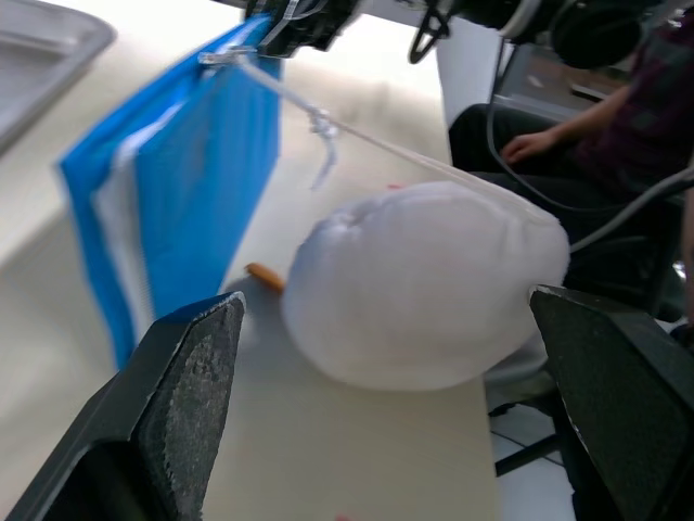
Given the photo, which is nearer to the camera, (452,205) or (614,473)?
(614,473)

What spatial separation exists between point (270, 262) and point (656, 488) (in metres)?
0.156

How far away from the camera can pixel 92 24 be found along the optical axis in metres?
0.286

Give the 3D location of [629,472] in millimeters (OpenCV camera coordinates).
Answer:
(45, 34, 68)

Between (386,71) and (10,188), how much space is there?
1.139ft

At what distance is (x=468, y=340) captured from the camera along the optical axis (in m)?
0.116

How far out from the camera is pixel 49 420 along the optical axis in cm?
12.5

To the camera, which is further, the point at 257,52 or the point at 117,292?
the point at 257,52

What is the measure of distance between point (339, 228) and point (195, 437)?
6.8 centimetres

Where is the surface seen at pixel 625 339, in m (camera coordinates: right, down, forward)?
(0.044, 0.013, 0.068)

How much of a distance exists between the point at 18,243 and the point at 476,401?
7.51 inches

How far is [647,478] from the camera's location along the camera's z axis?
6.4cm

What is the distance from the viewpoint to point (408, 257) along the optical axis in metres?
0.101

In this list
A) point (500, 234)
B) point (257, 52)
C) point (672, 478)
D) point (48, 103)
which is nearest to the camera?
point (672, 478)

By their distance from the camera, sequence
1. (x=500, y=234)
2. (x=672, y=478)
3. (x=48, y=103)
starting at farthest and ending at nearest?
(x=48, y=103) → (x=500, y=234) → (x=672, y=478)

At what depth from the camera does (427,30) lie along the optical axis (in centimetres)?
27.6

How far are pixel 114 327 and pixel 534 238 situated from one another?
0.114 meters

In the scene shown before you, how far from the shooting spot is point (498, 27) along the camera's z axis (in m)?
0.310

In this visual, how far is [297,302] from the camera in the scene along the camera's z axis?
5.43 inches

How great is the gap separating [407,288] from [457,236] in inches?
0.74

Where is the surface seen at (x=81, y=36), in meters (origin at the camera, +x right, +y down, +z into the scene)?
(-0.183, -0.153, 0.291)

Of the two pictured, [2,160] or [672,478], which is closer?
[672,478]

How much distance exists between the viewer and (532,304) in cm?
10.1
